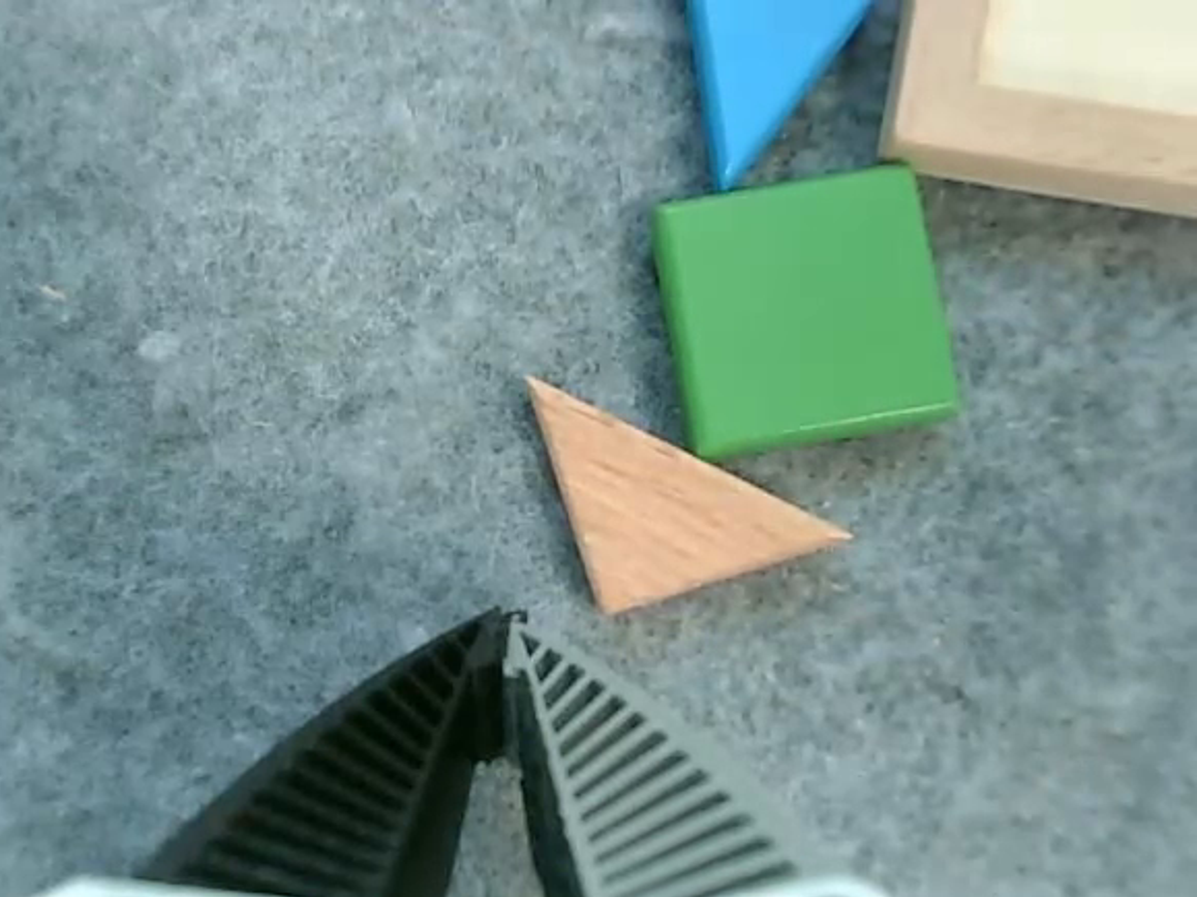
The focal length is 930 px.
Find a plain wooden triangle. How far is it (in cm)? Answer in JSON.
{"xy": [670, 507], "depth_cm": 12.6}
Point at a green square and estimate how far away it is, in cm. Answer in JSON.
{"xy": [805, 308], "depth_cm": 12.6}
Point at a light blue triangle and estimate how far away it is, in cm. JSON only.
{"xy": [763, 63], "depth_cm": 12.9}
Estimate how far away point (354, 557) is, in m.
0.14
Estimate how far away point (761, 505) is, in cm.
12.5
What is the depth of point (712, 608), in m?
0.13
